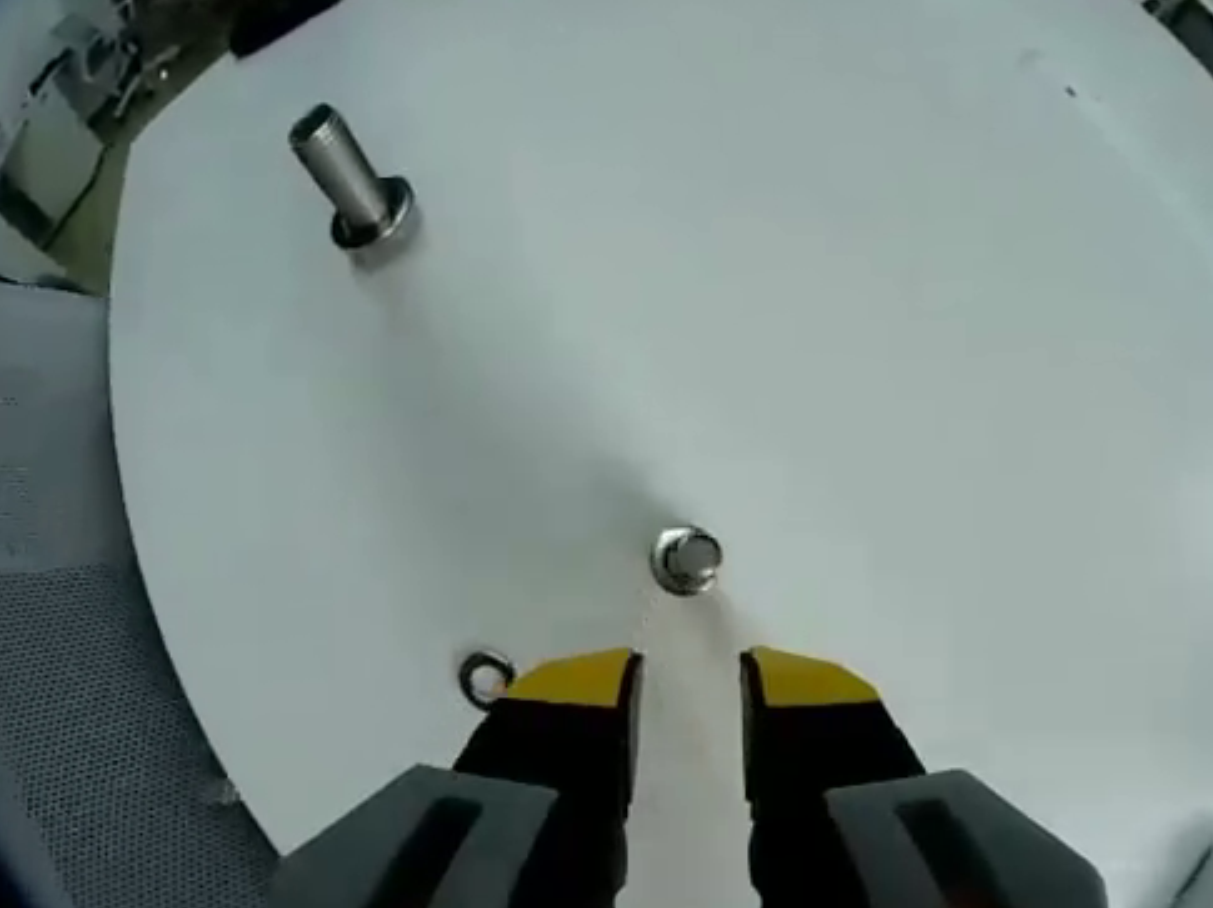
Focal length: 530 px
Input: In image pixels, stepping by dx = x of the washer @ (486, 676) minus x of the upright stud moves you which way, left or right?
Output: left
Input: Assuming the lens faces north, is the washer @ (486, 676) west or east of the upright stud?
Output: west
